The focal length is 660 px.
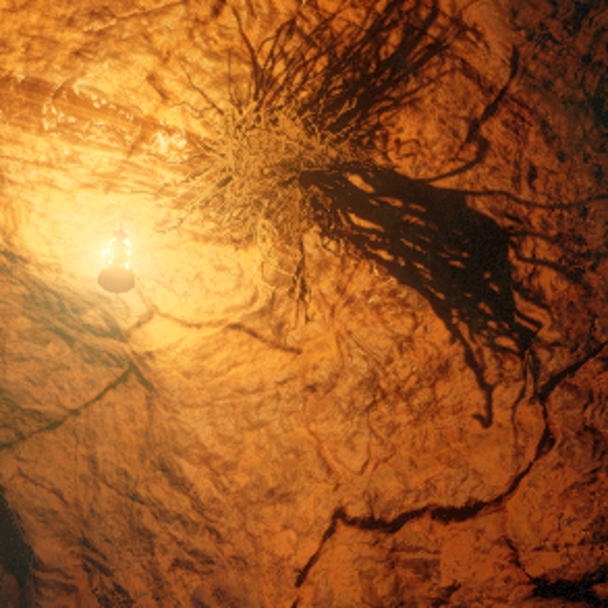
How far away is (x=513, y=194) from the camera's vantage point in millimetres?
4666

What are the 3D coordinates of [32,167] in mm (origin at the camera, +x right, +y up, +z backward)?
(-1961, 962, -4780)

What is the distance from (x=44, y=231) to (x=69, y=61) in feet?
4.02

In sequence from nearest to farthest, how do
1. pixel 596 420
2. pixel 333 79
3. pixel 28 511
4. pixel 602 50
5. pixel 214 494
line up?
pixel 596 420 < pixel 602 50 < pixel 333 79 < pixel 214 494 < pixel 28 511

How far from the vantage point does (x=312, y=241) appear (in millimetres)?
5370

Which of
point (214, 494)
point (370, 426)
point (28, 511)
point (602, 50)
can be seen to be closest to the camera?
point (602, 50)

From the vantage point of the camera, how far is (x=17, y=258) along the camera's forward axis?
200 inches

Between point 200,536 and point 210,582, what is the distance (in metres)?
0.39

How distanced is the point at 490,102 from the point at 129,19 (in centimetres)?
239

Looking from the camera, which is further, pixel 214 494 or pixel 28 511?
pixel 28 511

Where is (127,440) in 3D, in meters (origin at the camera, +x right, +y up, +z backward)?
(-1.66, -1.30, -6.04)

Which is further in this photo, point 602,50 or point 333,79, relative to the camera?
point 333,79

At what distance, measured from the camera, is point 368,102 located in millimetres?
4753

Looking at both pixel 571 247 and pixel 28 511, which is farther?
pixel 28 511

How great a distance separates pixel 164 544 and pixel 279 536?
4.18 ft

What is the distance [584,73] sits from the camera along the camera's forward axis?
14.3 feet

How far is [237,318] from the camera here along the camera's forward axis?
17.9 ft

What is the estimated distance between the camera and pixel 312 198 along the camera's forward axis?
500cm

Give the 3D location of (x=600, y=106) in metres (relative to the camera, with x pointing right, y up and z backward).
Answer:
(1.84, 1.20, -4.43)

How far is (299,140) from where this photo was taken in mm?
4639

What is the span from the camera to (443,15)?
14.3 ft

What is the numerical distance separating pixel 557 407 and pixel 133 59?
3.54 metres

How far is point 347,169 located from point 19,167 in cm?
237
